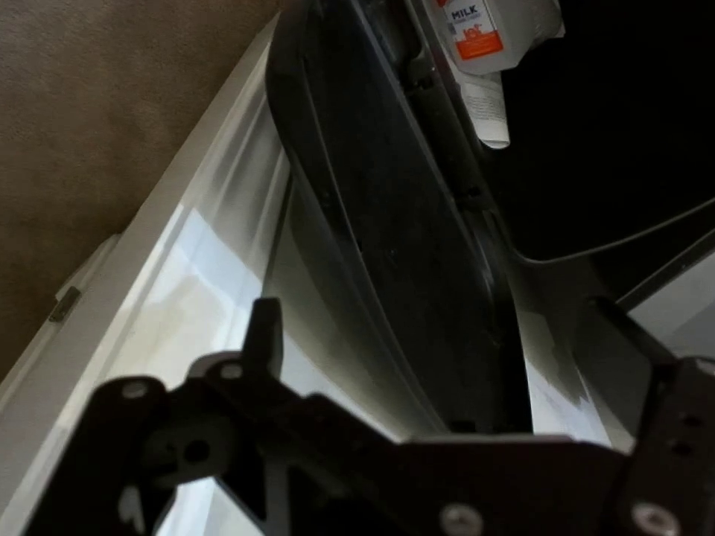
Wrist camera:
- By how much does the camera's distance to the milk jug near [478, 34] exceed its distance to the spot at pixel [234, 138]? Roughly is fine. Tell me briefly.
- About 14 in.
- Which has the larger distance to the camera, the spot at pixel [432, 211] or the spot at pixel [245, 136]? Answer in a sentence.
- The spot at pixel [432, 211], it's more distant.
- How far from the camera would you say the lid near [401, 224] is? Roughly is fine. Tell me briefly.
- Maybe 18 in.
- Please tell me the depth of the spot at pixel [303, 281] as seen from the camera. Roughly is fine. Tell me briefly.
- 15 in.
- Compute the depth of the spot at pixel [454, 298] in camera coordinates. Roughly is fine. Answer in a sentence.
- I'd estimate 21 in.
